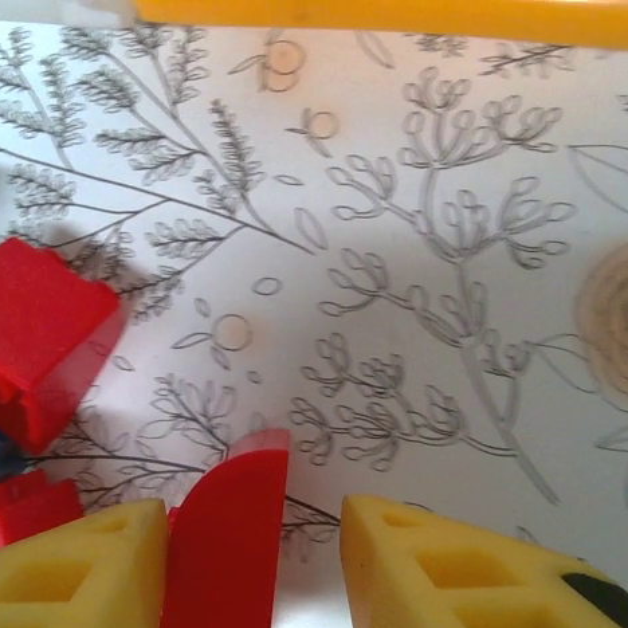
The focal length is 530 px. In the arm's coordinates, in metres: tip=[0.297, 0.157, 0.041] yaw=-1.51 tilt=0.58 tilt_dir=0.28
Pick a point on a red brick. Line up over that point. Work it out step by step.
Red brick: pixel (228, 545)
Going straight down, the gripper lands at: (254, 521)
Gap right in the image ≈ -0.004 m
Gap up in the image ≈ -0.005 m
Image right, in the arm's axes = (cos(yaw), sin(yaw)) = (cos(-1.51), sin(-1.51)) = (0.061, -0.998)
Image up, in the arm's axes = (-sin(yaw), cos(yaw)) = (0.998, 0.061)
Move = gap right × image right + gap up × image up = -0.004 × (0.061, -0.998) + (-0.005) × (0.998, 0.061) = (-0.005, 0.004) m
Goal = tip + move = (0.297, 0.157) + (-0.005, 0.004) = (0.292, 0.161) m
Distance to move = √((-0.005)² + 0.004²) = 0.006 m
Lined up before the move (within 0.02 m)? 0.006 < 0.02, so yes
